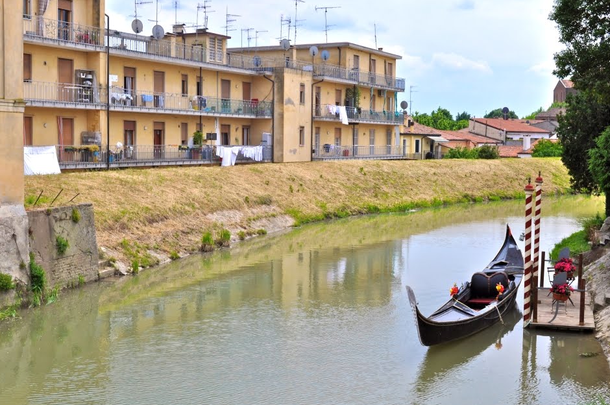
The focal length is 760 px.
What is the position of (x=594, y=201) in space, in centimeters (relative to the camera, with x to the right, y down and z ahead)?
(2152, -7, 5678)

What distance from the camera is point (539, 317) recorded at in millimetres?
19755

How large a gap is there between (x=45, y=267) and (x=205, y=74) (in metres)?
26.5

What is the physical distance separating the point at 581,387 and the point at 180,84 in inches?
1337

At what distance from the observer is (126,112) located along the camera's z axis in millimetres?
40961

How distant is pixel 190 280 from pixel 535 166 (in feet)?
163

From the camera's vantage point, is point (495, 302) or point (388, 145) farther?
point (388, 145)

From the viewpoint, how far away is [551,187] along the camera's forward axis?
64.7 metres

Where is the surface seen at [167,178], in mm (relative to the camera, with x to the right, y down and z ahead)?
(-6686, -1180, 37006)

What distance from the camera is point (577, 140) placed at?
36.9 m

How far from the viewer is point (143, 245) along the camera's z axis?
29238mm

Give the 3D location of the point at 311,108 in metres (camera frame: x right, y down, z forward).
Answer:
(0.45, -6.83, 55.18)

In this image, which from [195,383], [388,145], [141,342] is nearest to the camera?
[195,383]

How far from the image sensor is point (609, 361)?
16.9m

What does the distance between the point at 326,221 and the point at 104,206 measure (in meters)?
16.4

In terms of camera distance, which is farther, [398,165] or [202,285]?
[398,165]

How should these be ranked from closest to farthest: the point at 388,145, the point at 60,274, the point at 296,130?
the point at 60,274 < the point at 296,130 < the point at 388,145

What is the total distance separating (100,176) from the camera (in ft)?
109

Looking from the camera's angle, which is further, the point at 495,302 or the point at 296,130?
the point at 296,130

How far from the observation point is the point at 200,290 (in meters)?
25.2

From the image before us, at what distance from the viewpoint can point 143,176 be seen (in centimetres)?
3566

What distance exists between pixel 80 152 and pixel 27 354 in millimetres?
19899

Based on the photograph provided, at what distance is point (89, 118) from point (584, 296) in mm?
27562
